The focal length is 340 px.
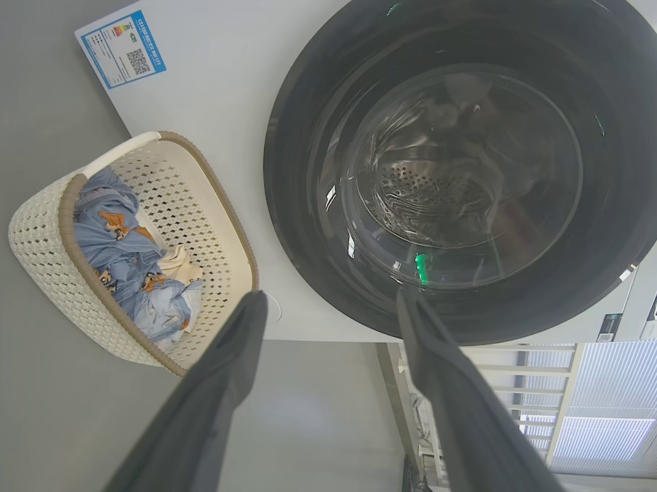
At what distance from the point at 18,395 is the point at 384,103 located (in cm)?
50.1

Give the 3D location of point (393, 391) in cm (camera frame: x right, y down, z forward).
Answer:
(34.8, 78.1, 181.0)

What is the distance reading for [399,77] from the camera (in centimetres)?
34.6

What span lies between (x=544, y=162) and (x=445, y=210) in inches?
5.36

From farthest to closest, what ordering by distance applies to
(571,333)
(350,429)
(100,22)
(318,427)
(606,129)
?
(350,429) → (318,427) → (571,333) → (100,22) → (606,129)

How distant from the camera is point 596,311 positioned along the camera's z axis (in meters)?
0.469

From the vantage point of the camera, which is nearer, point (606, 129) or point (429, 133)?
point (606, 129)

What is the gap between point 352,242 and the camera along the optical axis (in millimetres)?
481

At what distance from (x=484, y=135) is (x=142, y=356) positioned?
49.0 centimetres

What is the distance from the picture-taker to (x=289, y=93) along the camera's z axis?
0.354m

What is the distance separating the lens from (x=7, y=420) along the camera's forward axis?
1.101ft

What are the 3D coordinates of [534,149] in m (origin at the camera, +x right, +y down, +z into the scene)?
(0.244, -0.114, 0.383)

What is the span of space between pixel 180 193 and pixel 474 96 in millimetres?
404

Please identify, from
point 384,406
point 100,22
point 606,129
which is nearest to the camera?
point 606,129

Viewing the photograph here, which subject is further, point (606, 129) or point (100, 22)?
point (100, 22)

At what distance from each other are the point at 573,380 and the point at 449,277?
5.063 feet

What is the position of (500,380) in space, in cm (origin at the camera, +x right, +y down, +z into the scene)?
(88.0, 69.4, 169.5)

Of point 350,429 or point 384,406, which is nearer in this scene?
point 350,429

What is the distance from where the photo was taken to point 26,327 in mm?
362

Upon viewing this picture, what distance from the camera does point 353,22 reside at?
302mm

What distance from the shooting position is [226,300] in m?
0.538

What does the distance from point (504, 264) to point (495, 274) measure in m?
0.019

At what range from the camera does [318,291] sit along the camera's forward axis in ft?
1.701
